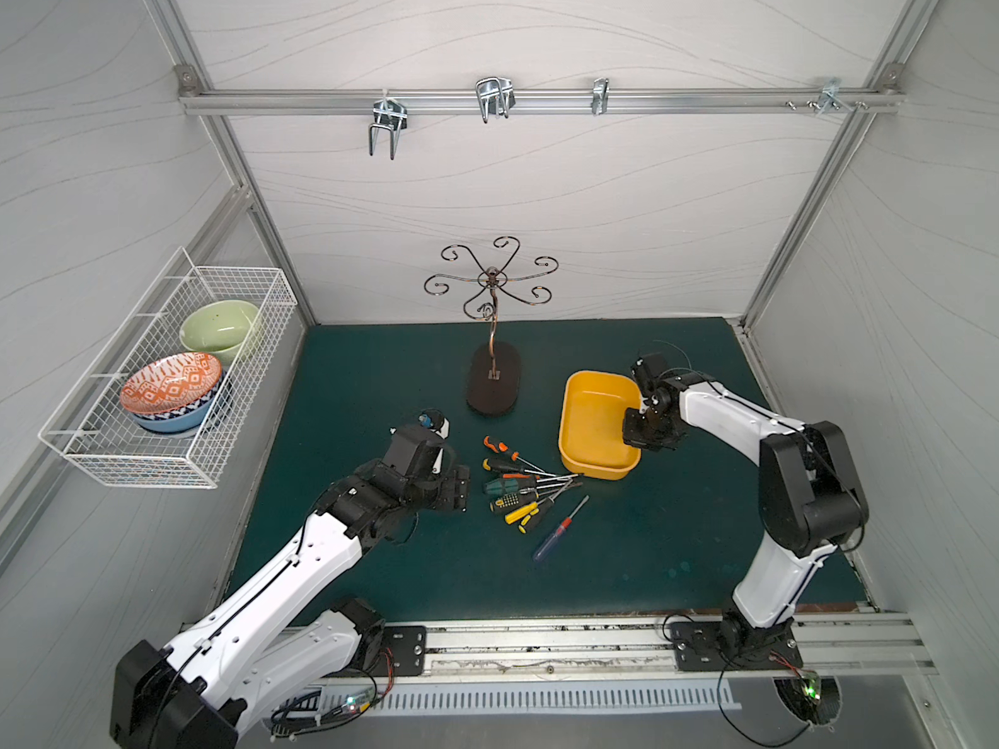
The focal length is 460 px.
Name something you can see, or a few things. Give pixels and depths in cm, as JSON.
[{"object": "green ceramic bowl", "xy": [220, 327], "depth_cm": 75.0}, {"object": "blue bowl", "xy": [189, 417], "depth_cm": 58.3}, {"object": "copper scroll hook stand", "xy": [482, 305], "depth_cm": 79.8}, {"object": "orange patterned bowl", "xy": [185, 378], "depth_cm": 65.7}]
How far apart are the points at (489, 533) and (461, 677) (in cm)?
23.2
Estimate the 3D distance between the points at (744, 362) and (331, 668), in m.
1.077
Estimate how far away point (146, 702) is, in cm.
42.4
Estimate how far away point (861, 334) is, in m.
0.865
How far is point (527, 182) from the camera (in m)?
0.973
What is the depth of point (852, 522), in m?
0.505
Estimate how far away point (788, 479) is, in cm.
49.7
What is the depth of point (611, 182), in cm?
97.0
